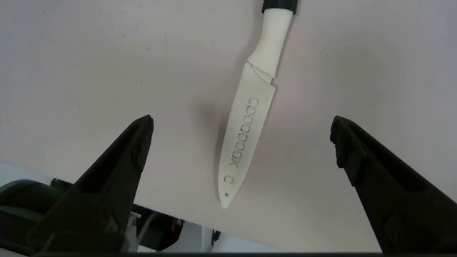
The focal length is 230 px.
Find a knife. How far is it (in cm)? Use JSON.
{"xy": [255, 89], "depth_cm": 15.5}
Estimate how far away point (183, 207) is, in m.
0.193
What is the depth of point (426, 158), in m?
0.166
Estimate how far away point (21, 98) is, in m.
0.182
